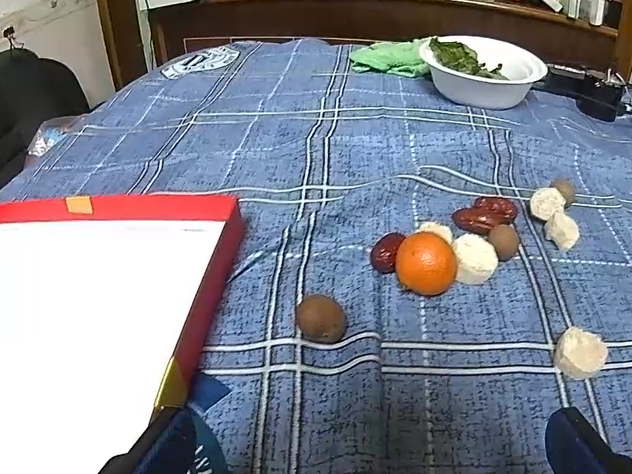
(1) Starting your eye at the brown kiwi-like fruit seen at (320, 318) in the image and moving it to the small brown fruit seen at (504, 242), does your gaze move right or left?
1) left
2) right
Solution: 2
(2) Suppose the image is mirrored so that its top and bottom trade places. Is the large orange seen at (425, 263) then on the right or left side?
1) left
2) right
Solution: 2
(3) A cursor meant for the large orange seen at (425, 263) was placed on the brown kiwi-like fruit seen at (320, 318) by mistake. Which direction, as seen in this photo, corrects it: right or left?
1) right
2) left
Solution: 1
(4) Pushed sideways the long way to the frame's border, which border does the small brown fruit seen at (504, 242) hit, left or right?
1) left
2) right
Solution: 1
